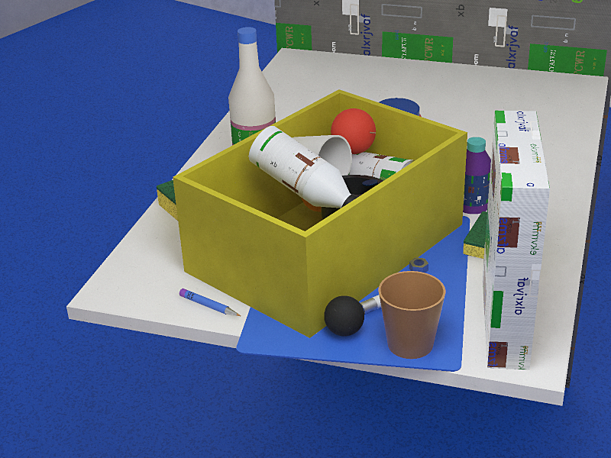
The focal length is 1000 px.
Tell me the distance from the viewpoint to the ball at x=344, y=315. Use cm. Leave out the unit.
138
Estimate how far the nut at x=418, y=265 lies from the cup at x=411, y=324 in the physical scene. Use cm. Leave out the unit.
24
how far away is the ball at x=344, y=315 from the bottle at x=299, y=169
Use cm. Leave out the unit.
23
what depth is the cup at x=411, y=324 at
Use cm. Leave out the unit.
132
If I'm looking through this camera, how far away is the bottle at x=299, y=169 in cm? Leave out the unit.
145
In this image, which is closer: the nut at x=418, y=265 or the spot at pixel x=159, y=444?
nut at x=418, y=265
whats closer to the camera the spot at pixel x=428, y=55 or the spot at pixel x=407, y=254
spot at pixel x=407, y=254
